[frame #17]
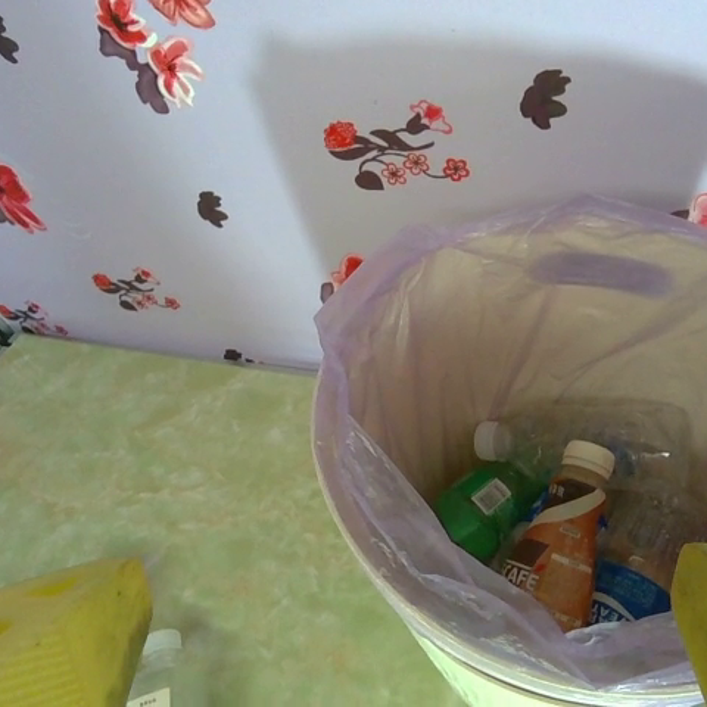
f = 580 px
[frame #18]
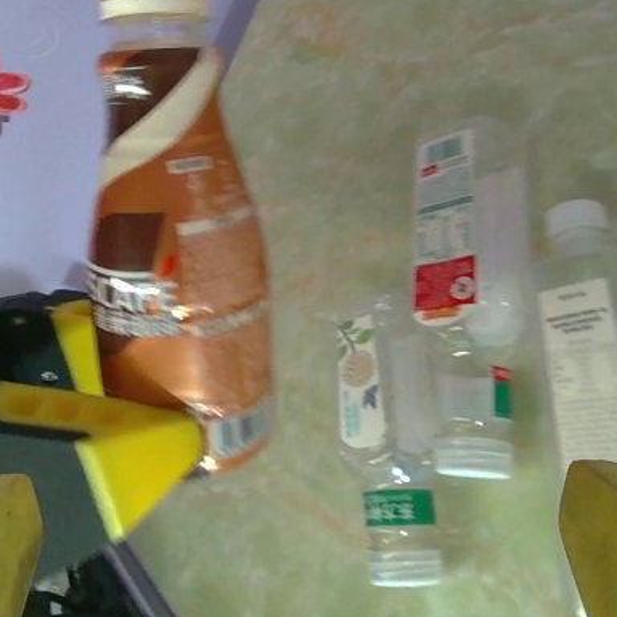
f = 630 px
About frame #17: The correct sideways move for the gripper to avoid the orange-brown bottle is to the left.
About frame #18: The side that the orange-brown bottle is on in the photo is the left.
